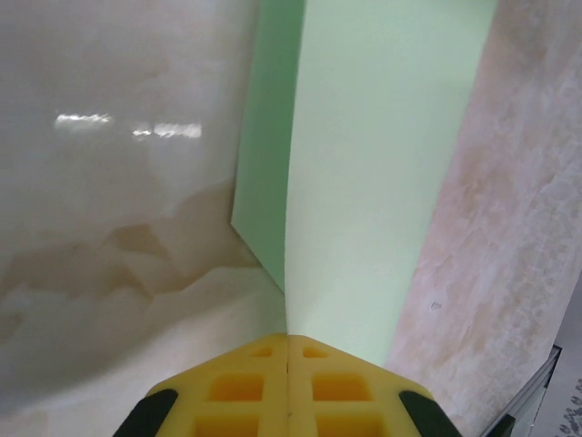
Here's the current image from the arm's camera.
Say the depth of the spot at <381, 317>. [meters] About 0.157 m.
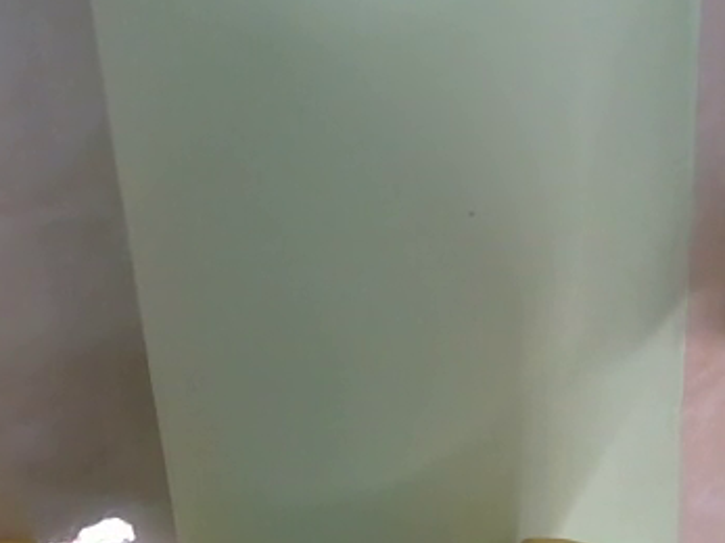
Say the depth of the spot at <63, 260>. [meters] About 0.082 m.
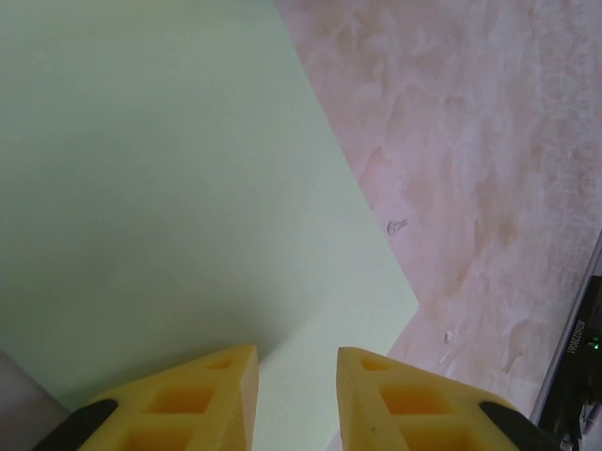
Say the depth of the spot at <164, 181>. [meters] About 0.080 m.
